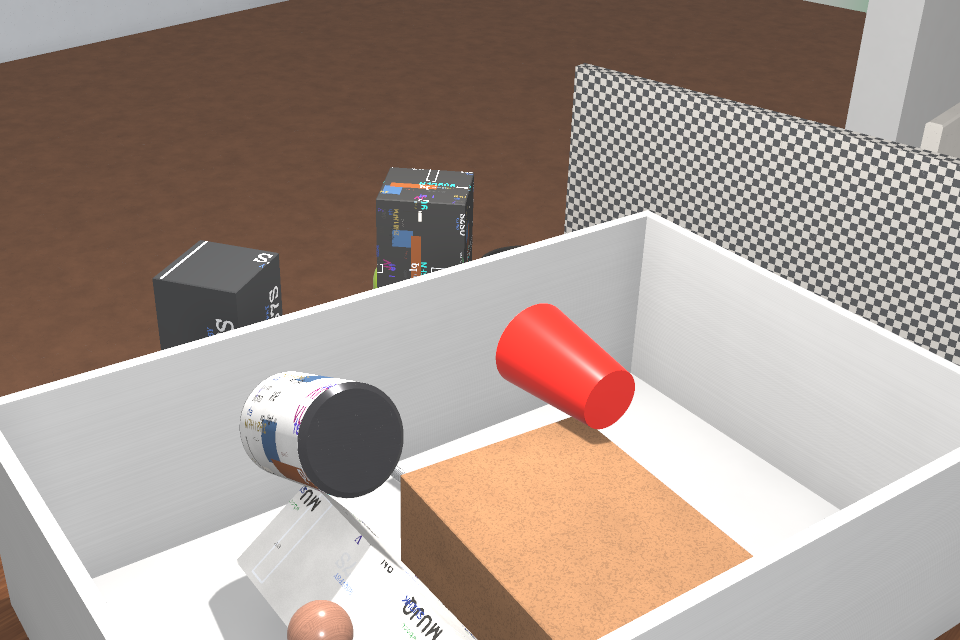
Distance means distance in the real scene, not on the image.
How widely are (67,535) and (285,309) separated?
6.055 feet

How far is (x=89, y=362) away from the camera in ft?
8.011

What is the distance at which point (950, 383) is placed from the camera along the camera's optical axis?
0.840 m

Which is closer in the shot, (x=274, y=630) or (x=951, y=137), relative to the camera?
(x=274, y=630)

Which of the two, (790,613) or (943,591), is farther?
(943,591)

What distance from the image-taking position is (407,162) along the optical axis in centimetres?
348.5

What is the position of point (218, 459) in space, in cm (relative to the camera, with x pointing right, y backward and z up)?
(-19.9, -88.8, -10.6)

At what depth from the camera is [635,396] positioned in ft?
3.624

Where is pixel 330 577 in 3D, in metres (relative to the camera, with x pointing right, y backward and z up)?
(-0.096, -0.752, -0.166)

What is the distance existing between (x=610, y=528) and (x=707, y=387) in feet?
1.000

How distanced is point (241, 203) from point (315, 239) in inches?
12.42

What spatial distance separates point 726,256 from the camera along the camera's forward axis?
992 mm

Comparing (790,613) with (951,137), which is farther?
(951,137)

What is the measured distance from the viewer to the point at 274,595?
0.766 metres

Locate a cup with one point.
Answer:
(564, 367)

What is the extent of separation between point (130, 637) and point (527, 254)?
434 millimetres

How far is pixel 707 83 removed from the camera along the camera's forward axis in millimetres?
4251

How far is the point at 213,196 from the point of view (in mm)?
3222
